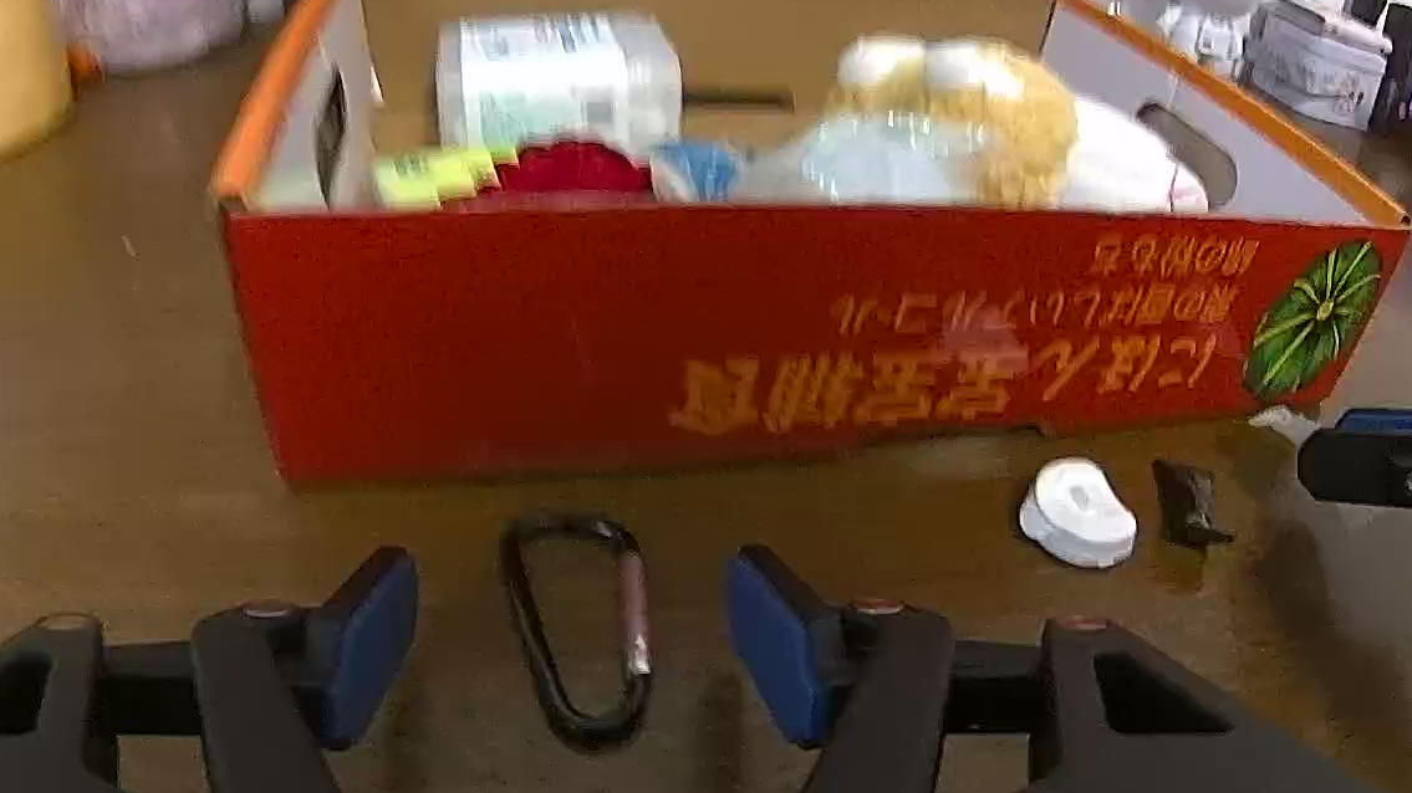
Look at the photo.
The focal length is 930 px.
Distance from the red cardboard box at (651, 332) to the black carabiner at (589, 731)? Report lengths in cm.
7.7 centimeters.
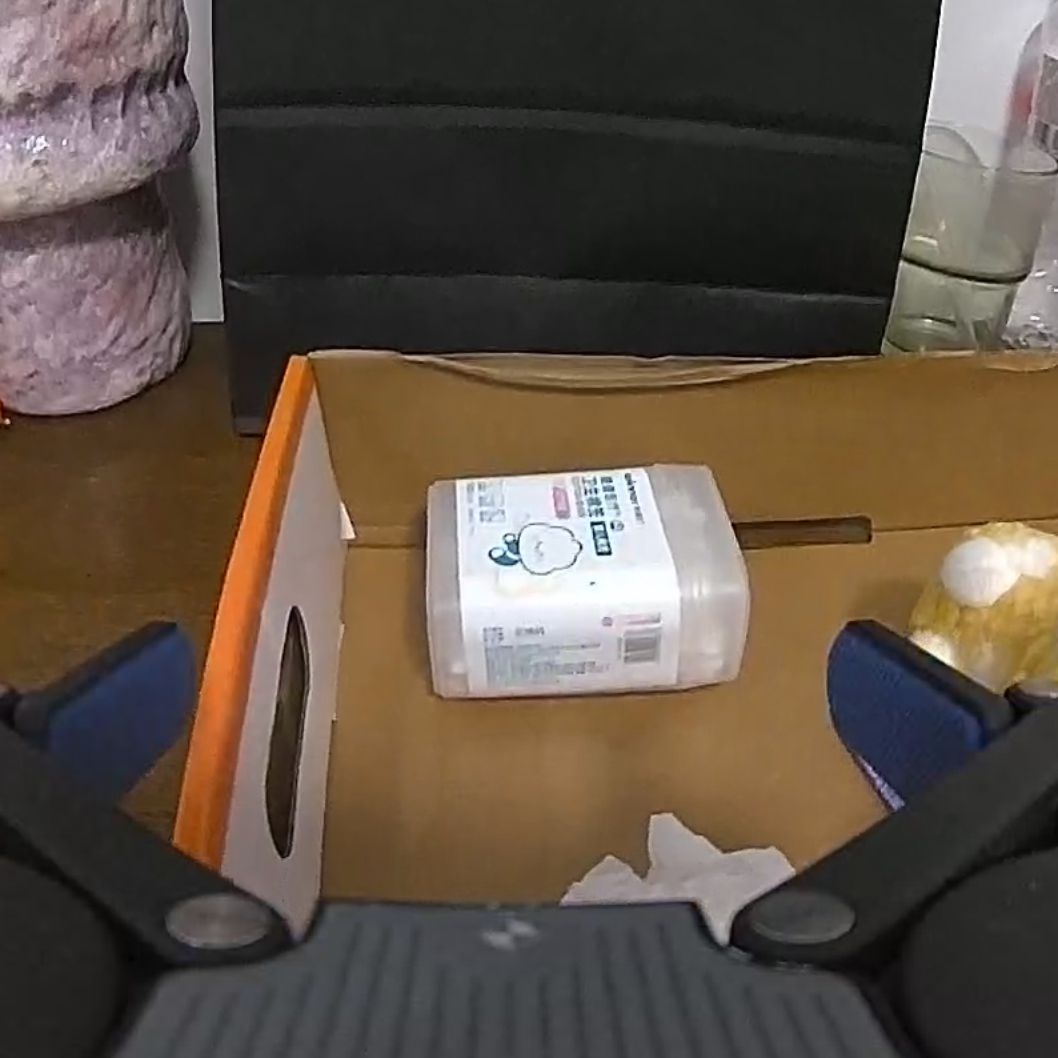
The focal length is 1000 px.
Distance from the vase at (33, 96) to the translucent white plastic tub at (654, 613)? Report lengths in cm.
26.6 centimeters.
